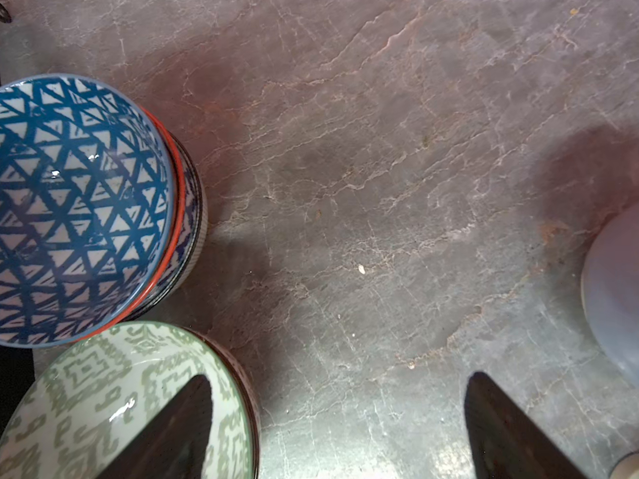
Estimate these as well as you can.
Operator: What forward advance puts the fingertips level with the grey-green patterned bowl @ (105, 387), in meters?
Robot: approx. 0.06 m
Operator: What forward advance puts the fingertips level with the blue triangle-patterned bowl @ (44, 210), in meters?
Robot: approx. 0.11 m
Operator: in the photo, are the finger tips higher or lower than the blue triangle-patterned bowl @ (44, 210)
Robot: lower
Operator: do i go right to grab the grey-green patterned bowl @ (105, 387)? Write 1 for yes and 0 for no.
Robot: 0
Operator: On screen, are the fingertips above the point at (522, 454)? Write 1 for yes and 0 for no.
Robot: 1
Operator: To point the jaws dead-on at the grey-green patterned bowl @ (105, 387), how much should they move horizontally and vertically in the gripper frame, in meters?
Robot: left by 0.12 m, down by 0.08 m
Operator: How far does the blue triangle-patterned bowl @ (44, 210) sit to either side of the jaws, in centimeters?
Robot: left by 16 cm
